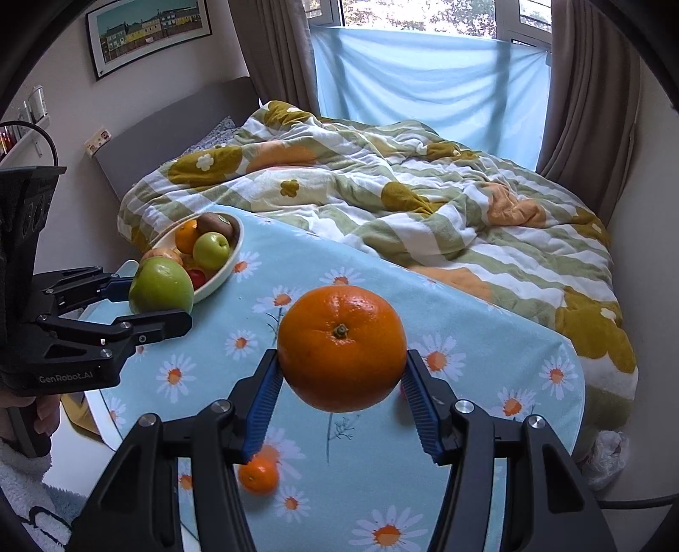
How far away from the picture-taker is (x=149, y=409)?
23.2cm

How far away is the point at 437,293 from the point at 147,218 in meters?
1.070

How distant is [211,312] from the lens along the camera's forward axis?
0.316m

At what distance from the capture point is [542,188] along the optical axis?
2.416 ft

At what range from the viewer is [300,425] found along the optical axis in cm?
22.3

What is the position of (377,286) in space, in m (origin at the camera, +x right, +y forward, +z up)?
(0.045, 0.314, 0.005)

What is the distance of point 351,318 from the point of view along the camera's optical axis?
0.101 m

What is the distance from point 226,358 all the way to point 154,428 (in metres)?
0.232

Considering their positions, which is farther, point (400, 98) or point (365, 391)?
point (400, 98)

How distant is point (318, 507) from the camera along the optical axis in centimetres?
17.0

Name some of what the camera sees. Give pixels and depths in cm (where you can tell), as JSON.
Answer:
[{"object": "orange", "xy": [341, 347], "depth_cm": 9.6}, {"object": "bed", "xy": [424, 191]}]

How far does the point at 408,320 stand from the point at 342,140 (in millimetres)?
824

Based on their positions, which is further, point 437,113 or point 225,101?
point 225,101

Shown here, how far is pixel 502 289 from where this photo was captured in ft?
1.494

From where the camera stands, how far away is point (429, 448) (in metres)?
0.069

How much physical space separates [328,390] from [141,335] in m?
0.112

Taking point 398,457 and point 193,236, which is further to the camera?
point 193,236

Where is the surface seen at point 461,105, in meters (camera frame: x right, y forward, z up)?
(0.623, 0.983, 0.948)
